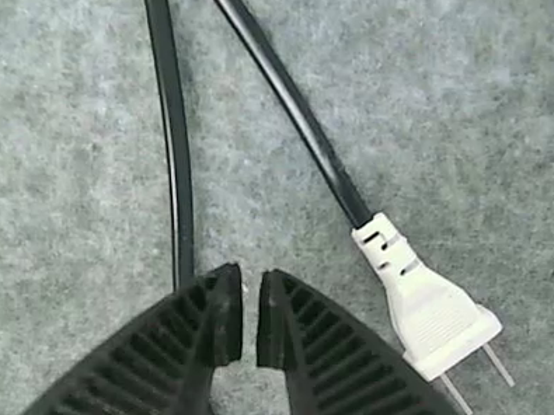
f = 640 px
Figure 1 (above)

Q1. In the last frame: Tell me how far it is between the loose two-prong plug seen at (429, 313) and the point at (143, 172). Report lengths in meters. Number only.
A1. 0.076

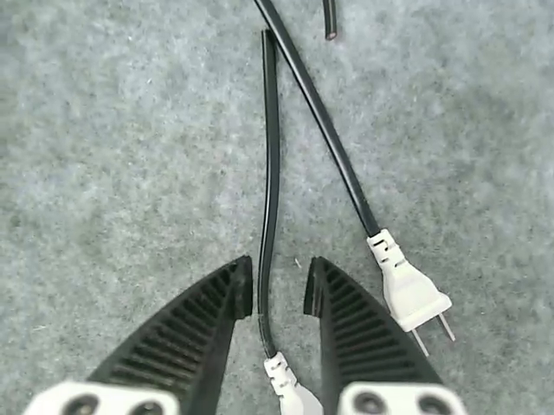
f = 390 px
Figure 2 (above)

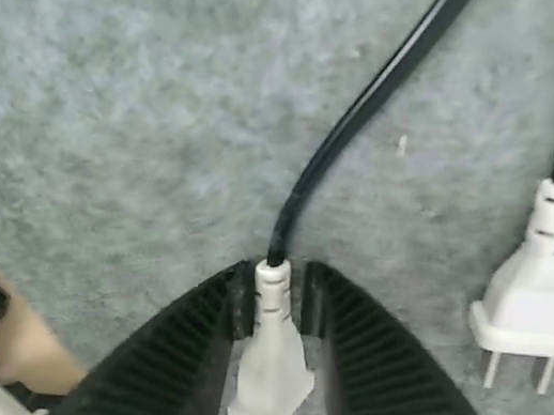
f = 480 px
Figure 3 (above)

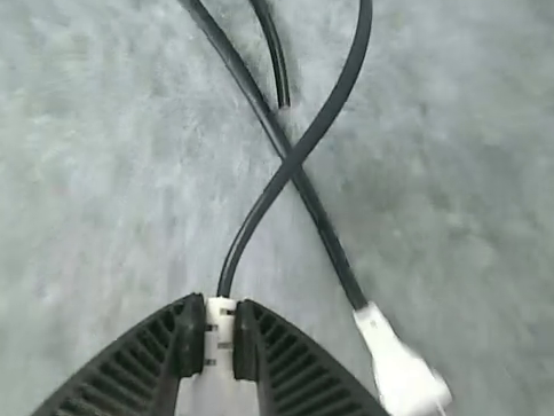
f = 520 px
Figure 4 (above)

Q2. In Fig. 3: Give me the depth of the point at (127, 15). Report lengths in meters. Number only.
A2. 0.102

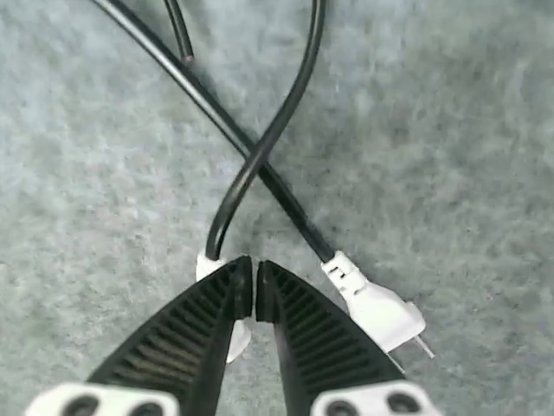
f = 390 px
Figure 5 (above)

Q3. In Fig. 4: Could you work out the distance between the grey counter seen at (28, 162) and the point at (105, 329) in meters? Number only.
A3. 0.066

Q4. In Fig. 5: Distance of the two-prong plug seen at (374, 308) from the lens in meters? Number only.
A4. 0.139

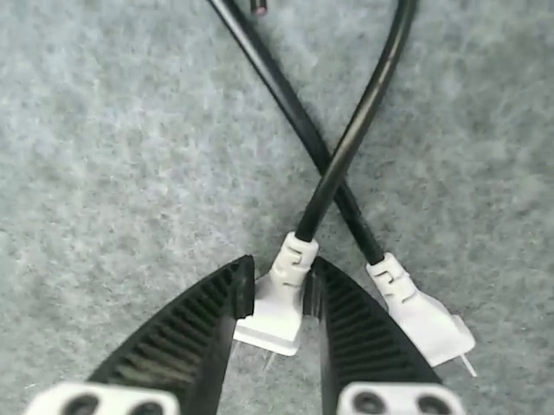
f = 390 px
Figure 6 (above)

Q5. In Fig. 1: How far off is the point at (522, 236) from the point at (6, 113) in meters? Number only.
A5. 0.129

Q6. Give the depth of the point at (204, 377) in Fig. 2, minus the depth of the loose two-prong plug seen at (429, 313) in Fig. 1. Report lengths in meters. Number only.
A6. -0.067

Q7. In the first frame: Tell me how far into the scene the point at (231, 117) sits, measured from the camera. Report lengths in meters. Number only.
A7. 0.151

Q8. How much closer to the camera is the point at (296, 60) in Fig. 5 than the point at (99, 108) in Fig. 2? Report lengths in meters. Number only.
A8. 0.031

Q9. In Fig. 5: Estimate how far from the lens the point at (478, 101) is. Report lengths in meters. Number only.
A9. 0.124

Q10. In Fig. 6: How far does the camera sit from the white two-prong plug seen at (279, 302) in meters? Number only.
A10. 0.124

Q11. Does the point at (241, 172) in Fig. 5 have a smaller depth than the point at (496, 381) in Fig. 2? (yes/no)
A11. Yes

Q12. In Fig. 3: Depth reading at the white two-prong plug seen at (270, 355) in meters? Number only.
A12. 0.125

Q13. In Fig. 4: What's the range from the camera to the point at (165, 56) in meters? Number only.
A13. 0.175

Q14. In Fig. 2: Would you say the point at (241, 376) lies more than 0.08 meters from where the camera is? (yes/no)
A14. Yes

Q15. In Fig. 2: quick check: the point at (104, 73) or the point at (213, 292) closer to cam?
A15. point at (213, 292)

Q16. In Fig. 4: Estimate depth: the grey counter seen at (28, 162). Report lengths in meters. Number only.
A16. 0.182

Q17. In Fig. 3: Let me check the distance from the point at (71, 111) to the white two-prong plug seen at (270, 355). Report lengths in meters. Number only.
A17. 0.077

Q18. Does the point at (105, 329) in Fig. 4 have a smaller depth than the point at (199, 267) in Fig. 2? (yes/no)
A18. No

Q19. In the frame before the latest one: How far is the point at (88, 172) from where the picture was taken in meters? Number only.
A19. 0.134

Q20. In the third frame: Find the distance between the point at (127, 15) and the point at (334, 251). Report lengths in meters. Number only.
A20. 0.073

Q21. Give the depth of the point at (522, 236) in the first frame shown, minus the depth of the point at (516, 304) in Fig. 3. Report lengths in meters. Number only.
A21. 0.052

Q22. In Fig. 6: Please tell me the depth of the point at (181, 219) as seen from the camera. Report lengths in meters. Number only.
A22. 0.126

